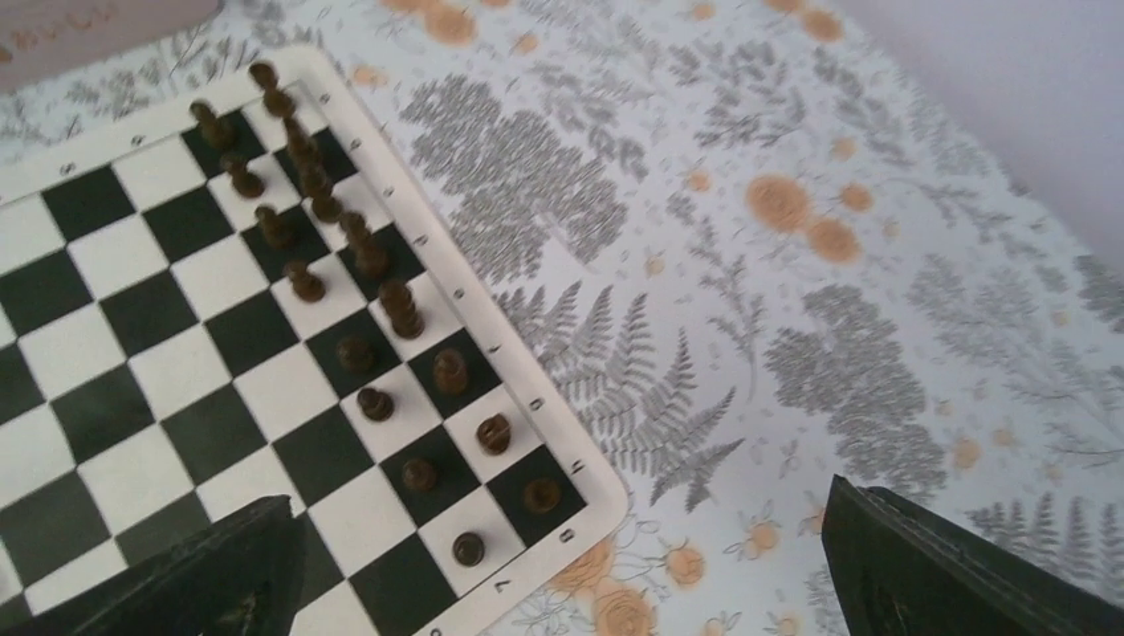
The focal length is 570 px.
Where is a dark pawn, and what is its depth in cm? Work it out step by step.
Location: (306, 284)
Endpoints: (287, 263), (318, 299)
Span in the image = sqrt((318 - 287)^2 + (299 - 263)^2) = 48 px
Actual span ≈ 2.4 cm
Distance = focal length * actual span / span in the image = 570 * 2.4 / 48 = 28.5 cm
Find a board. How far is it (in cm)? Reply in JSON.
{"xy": [180, 411], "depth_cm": 27.4}
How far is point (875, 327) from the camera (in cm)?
33.6
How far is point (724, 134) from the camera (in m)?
0.367
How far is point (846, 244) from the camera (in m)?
0.352
